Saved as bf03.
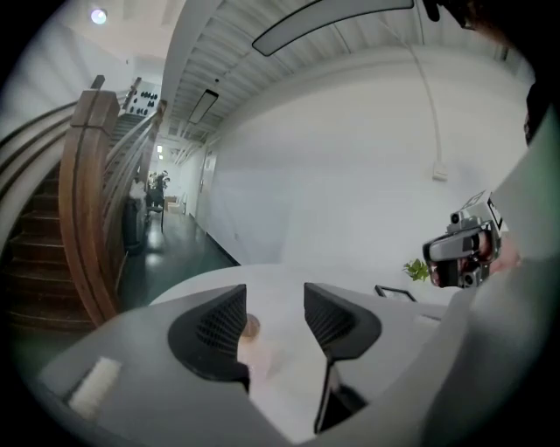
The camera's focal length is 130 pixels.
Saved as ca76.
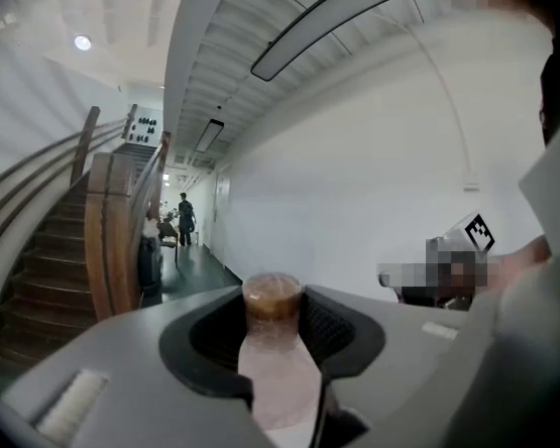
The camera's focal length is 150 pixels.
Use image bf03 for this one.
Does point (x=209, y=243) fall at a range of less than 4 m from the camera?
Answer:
yes
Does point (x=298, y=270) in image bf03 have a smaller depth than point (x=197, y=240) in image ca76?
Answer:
yes
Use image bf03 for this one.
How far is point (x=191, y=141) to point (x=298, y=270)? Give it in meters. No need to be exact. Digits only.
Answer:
4.6
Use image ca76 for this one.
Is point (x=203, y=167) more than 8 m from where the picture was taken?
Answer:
no
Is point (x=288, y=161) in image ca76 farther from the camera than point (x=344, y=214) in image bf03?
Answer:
yes
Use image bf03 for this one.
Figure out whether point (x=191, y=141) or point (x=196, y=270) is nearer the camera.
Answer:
point (x=196, y=270)
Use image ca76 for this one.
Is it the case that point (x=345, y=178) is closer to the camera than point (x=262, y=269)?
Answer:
yes
